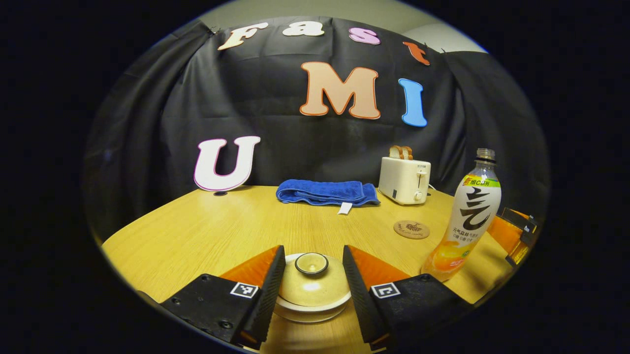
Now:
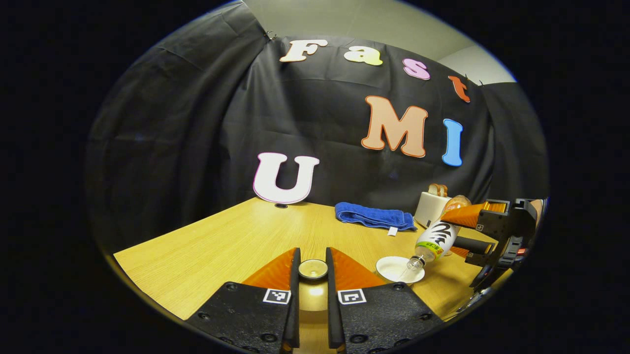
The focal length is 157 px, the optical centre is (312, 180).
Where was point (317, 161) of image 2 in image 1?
[257, 139]
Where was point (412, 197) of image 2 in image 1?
[372, 164]
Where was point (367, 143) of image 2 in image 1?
[307, 110]
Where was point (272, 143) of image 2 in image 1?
[211, 129]
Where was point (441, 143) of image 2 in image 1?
[398, 103]
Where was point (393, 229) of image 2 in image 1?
[347, 205]
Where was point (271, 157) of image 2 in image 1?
[211, 144]
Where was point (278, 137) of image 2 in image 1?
[216, 122]
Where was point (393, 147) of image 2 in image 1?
[338, 111]
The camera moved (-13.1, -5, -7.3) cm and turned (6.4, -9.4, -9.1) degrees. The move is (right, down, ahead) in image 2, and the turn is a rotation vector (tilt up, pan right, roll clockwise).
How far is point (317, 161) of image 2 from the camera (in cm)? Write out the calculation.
Match in image 1: (257, 139)
Lens distortion: too large to triangulate
Estimated depth ≈ 75.7 cm
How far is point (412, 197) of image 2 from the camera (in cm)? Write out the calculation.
Match in image 1: (372, 164)
Lens distortion: too large to triangulate
Estimated depth ≈ 67.9 cm
